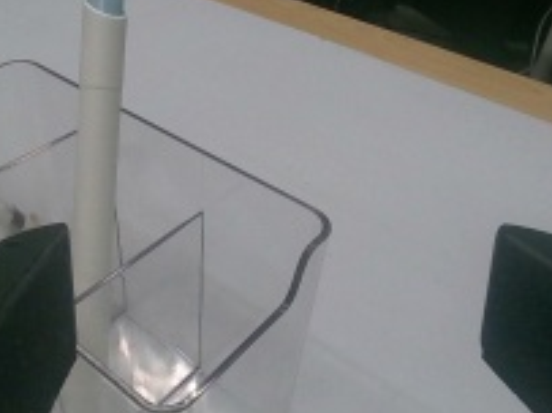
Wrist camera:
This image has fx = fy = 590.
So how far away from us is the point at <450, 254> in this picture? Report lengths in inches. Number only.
11.6
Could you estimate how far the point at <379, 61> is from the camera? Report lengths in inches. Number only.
17.7
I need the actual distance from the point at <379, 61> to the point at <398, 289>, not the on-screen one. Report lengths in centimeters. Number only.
22.9
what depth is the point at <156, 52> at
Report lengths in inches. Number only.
16.9
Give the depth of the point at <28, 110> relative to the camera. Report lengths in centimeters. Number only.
19.9
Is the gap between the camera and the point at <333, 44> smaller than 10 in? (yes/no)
No
